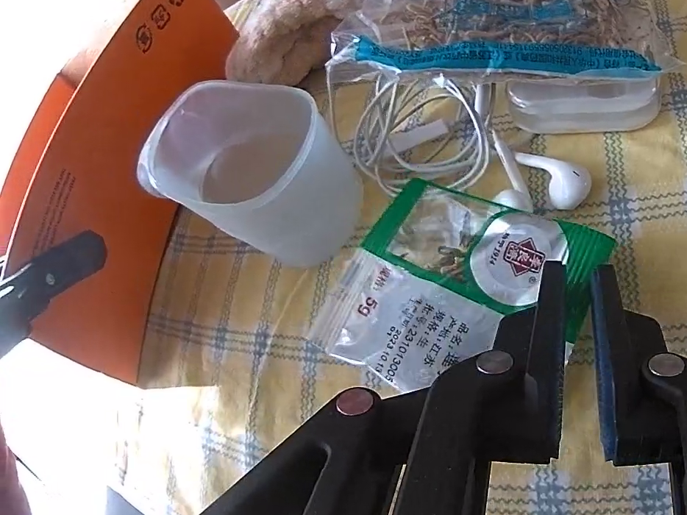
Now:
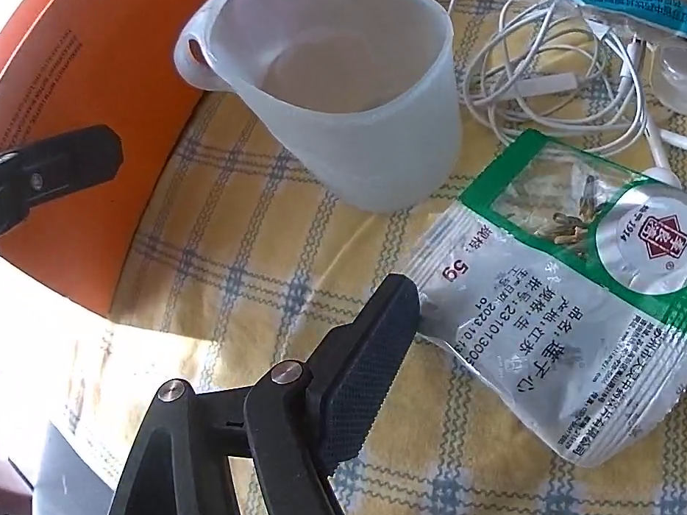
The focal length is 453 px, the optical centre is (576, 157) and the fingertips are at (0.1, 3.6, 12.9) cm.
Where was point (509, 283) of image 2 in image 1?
[409, 311]
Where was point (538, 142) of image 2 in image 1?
[420, 187]
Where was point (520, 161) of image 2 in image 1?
[407, 206]
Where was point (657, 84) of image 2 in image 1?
[513, 113]
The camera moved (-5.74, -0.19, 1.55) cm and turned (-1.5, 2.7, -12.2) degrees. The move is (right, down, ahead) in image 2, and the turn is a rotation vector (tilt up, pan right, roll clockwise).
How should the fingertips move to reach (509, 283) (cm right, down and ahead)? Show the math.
In image 1: (409, 311)
Lens distortion: too large to triangulate
Depth by eye ≈ 11.3 cm
Right of the camera ≈ -1.7 cm
Down from the camera ≈ 3.3 cm
Offset = (right, down, depth) - fingertips = (-1.7, 3.3, 11.3) - (0.1, 3.6, 12.9) = (-1.8, -0.3, -1.6) cm
Would the fingertips close on that exact spot? yes
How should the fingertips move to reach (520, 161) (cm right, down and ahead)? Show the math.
In image 1: (407, 206)
Lens distortion: too large to triangulate
Depth by eye ≈ 13.9 cm
Right of the camera = (x - centre x) · depth / focal length = (520 - 576) · 13.9 / 453 = -1.7 cm
Down from the camera = (y - centre y) · depth / focal length = (161 - 157) · 13.9 / 453 = 0.1 cm
Offset = (right, down, depth) - fingertips = (-1.7, 0.1, 13.9) - (0.1, 3.6, 12.9) = (-1.8, -3.5, 1.0) cm
Would the fingertips close on that exact spot? no
